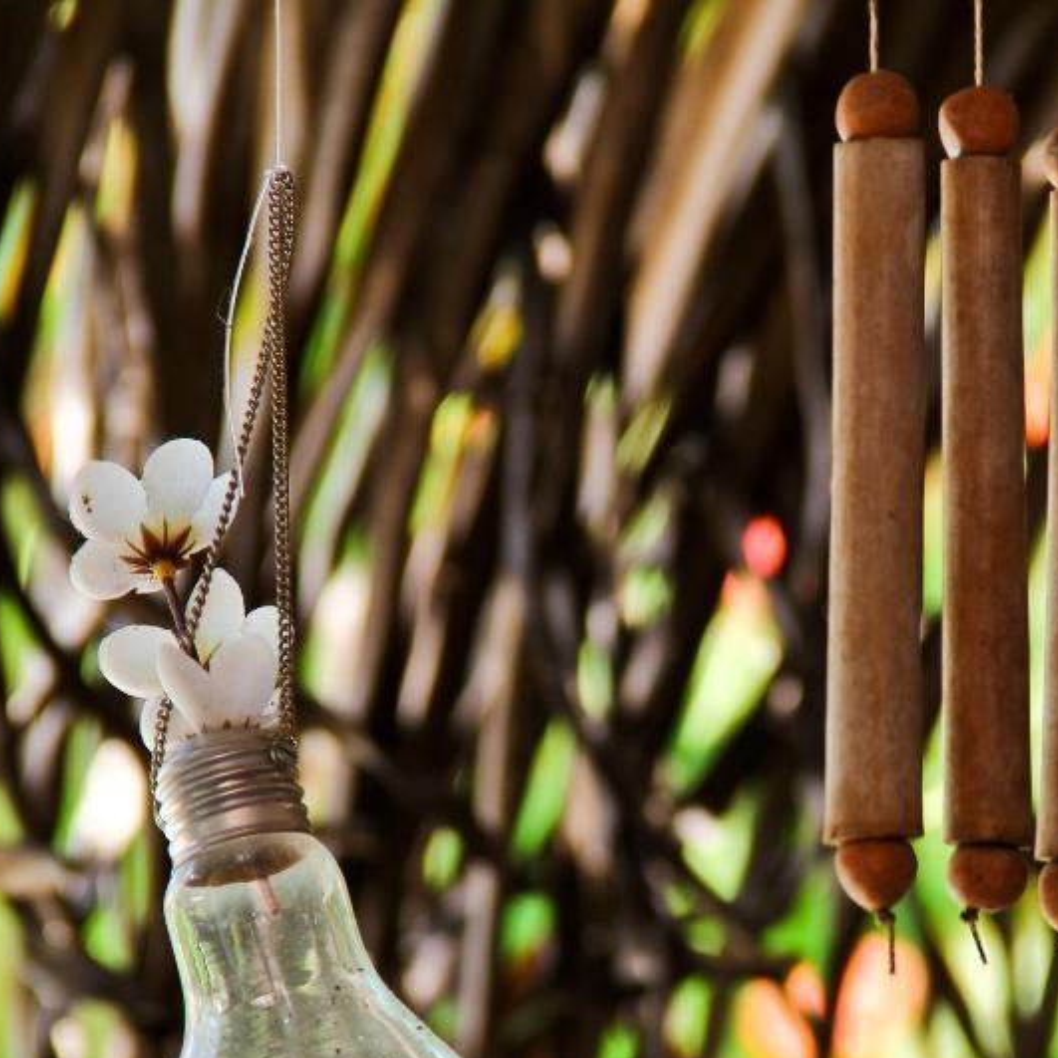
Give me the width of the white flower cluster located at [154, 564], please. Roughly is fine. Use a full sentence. The real width of the white flower cluster located at [154, 564] is roughly 29 millimeters.
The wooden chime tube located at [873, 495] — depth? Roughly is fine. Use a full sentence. The range from the camera to the wooden chime tube located at [873, 495] is 739 millimeters.
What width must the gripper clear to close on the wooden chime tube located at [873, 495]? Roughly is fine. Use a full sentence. Edge to edge, the wooden chime tube located at [873, 495] spans 16 millimeters.
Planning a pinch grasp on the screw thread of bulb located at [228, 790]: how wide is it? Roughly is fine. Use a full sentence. The screw thread of bulb located at [228, 790] has a width of 27 millimeters.
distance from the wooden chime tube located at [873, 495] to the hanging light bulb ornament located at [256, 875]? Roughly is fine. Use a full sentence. Between the wooden chime tube located at [873, 495] and the hanging light bulb ornament located at [256, 875], the distance is 146 millimeters.
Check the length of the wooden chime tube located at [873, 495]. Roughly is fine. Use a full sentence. The length of the wooden chime tube located at [873, 495] is about 151 millimeters.
